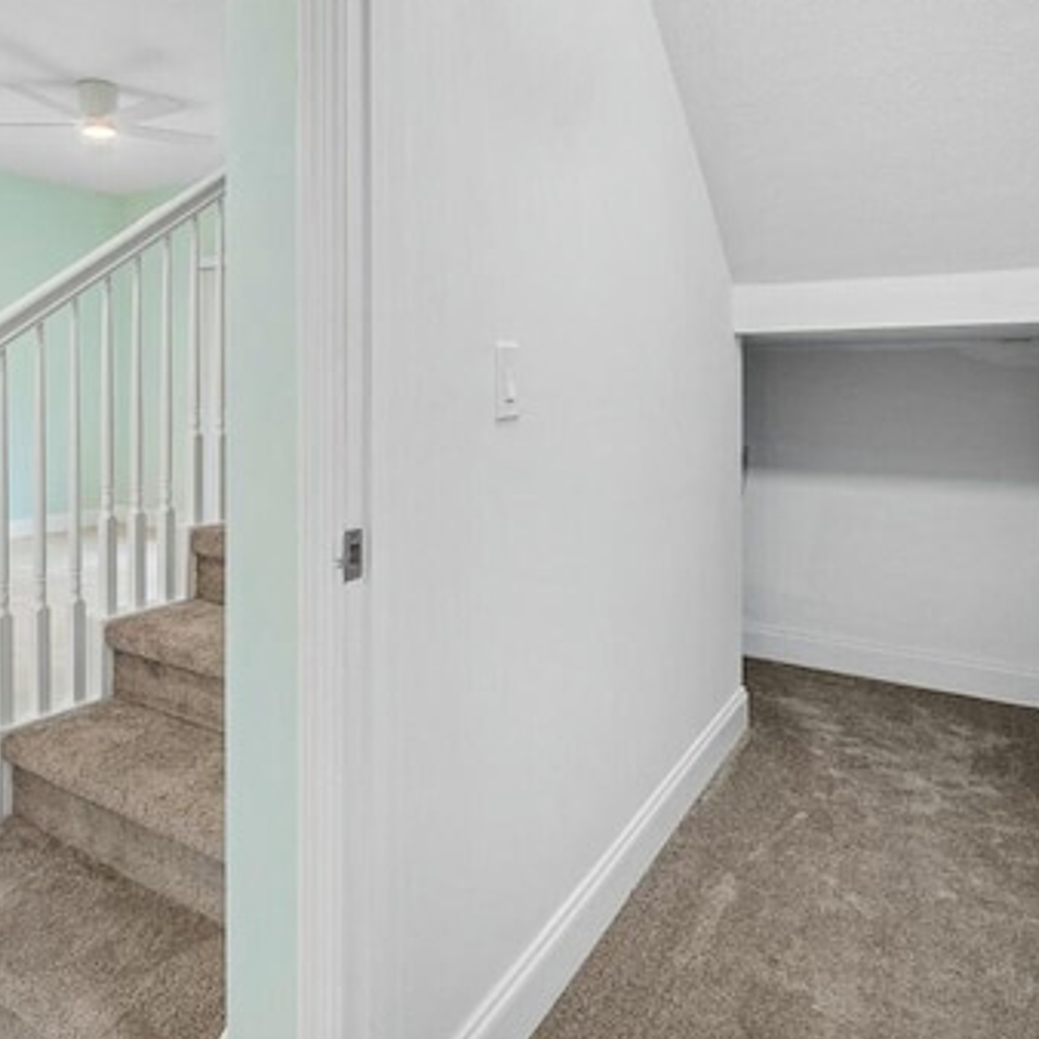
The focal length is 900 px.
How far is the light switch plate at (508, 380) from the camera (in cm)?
137.2
